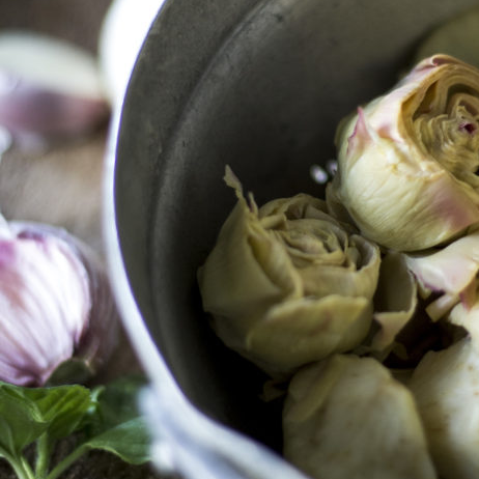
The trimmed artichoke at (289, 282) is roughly 4 cm across.
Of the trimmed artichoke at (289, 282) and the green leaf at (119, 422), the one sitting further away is the green leaf.
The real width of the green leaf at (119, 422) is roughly 2 cm.
